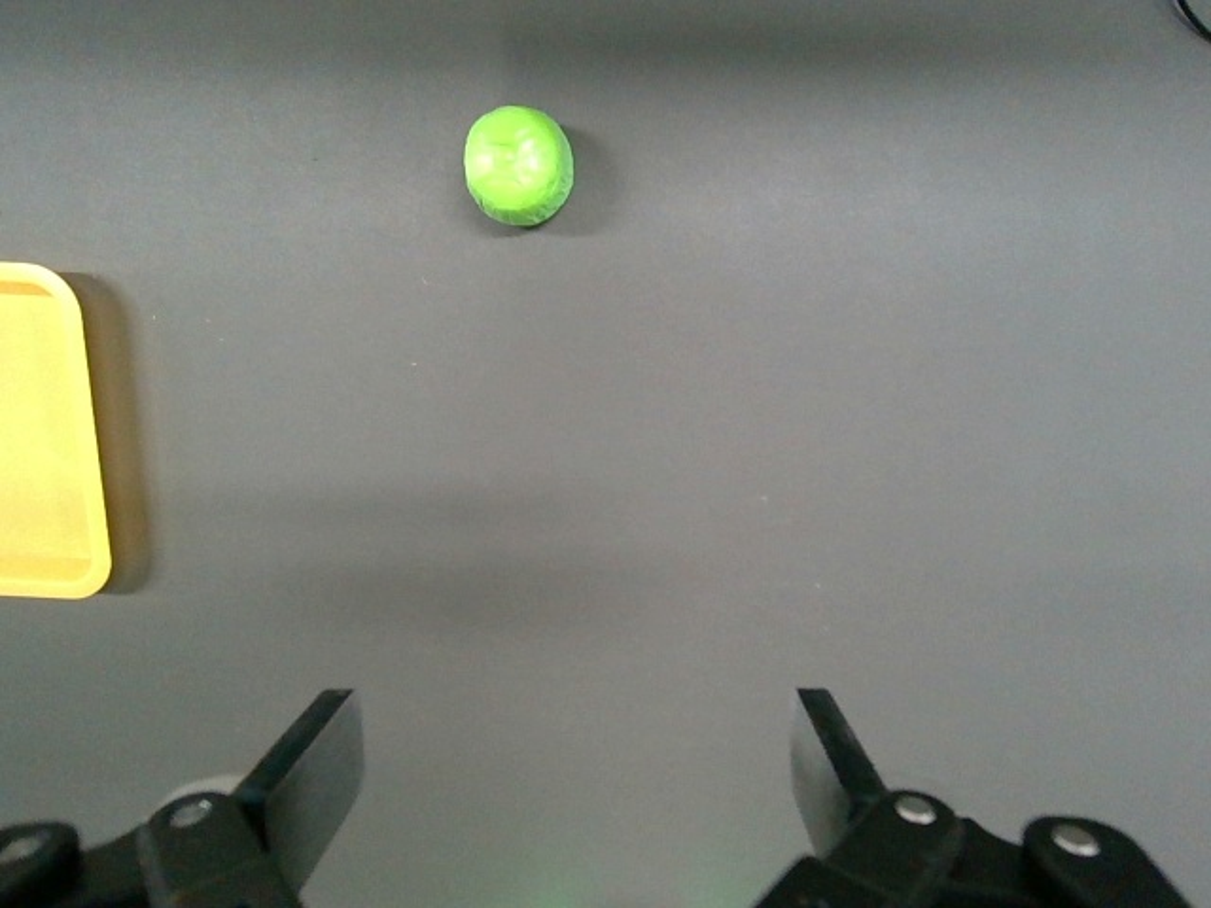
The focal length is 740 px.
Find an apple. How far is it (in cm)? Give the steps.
Pixel: (515, 167)
Endpoints: (518, 106), (518, 226)
Apparent span = 226 − 106 = 120 px
Actual span ≈ 7.4 cm
Distance = focal length × actual span ÷ apparent span = 740 × 7.4 ÷ 120 = 45.6 cm
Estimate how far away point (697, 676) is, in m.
0.612
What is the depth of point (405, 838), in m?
0.659
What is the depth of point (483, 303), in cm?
55.3
